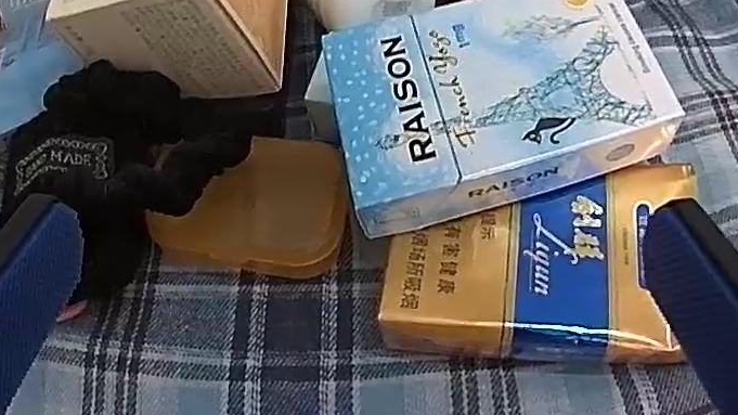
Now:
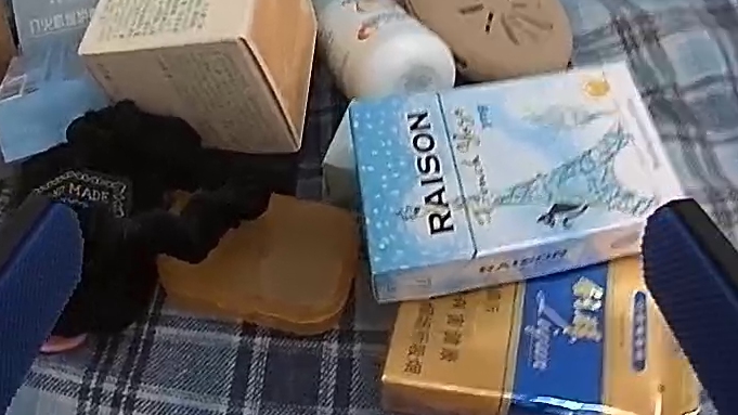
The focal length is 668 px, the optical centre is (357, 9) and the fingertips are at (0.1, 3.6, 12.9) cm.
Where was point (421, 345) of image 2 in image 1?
[416, 278]
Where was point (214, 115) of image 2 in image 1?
[189, 64]
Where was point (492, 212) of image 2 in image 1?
[475, 133]
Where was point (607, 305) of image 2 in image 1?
[608, 221]
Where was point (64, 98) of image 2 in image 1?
[41, 65]
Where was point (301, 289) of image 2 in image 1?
[294, 232]
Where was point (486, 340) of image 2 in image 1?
[483, 268]
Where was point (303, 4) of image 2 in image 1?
out of view
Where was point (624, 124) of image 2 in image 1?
[609, 30]
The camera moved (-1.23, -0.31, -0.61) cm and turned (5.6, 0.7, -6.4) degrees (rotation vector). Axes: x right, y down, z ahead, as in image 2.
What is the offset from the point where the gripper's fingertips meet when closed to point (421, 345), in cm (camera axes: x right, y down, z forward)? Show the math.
Match in image 1: (416, 278)
Lens distortion: too large to triangulate
Depth by eye ≈ 15.9 cm
Right of the camera ≈ 1.7 cm
Down from the camera ≈ 8.8 cm
From the fingertips = (right, down, depth) - fingertips = (1.7, 8.8, 15.9) - (0.1, 3.6, 12.9) = (1.6, 5.2, 3.0) cm
Between the fingers? no
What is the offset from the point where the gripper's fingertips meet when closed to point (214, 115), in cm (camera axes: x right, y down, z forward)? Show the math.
Match in image 1: (189, 64)
Lens distortion: small
With the camera's turn undone = (189, 64) rotated by (-5.6, -0.7, 6.4) degrees = (169, 111)
Shift in x = 169 - 214 = -45 px
Pixels from centre = 169 - 357 = -188 px
Depth = (focal length * move right - pixels from centre * move ahead) / shift = (668 * (-1.23) - (-188) * (-0.61)) / (-45) = (-821.64 - 114.68) / (-45) = -936.32 / (-45) = 20.8 cm
Right of the camera ≈ -4.6 cm
Down from the camera ≈ 3.4 cm
From the fingertips = (right, down, depth) - fingertips = (-4.6, 3.4, 20.8) - (0.1, 3.6, 12.9) = (-4.7, -0.2, 7.9) cm
Between the fingers? no
